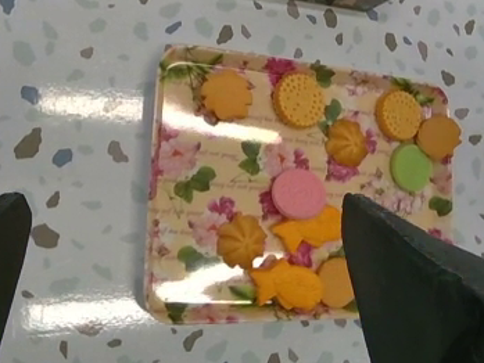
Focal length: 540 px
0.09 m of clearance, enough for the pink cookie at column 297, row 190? yes
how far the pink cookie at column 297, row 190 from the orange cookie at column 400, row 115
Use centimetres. 13.4 cm
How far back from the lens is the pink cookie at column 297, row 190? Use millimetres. 444 mm
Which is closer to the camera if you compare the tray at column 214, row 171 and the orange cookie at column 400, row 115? the tray
